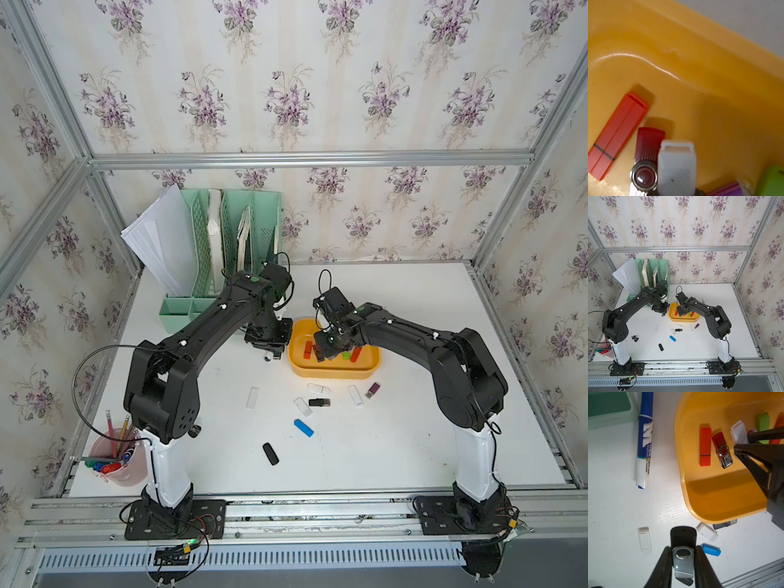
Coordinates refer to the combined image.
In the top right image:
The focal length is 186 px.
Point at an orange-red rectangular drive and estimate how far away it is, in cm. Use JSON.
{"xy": [616, 135], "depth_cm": 11.8}
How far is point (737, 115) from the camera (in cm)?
11.8
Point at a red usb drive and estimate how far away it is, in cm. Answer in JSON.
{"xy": [649, 148], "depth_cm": 11.6}
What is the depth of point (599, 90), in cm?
12.2
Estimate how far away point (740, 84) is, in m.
0.113
